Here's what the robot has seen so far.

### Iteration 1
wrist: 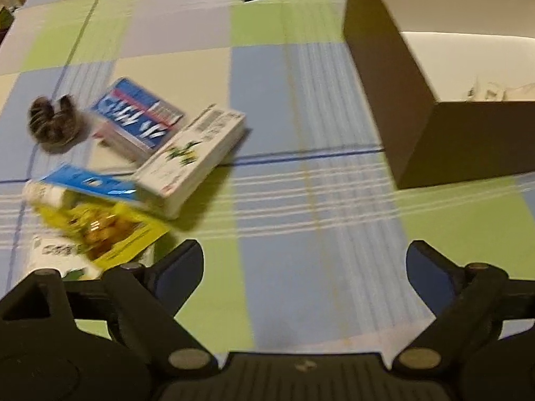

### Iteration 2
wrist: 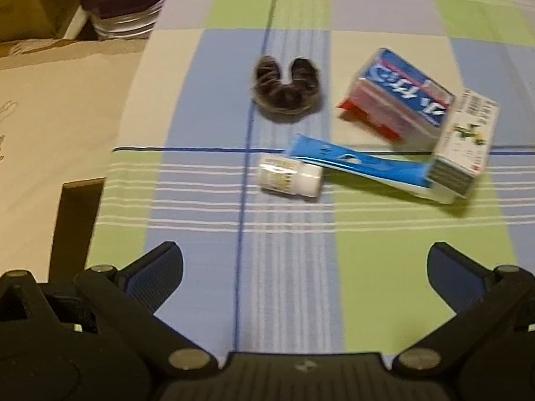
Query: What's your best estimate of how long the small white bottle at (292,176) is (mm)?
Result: Roughly 48mm
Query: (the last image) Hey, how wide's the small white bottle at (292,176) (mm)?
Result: Roughly 27mm
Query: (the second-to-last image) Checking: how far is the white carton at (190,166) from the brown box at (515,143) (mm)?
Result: Roughly 291mm
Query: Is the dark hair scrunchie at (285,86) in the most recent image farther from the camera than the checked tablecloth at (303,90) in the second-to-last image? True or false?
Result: False
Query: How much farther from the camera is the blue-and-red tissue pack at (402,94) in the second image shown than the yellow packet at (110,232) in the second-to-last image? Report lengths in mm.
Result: 40mm
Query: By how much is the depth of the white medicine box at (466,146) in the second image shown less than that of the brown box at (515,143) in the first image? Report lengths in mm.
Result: 51mm
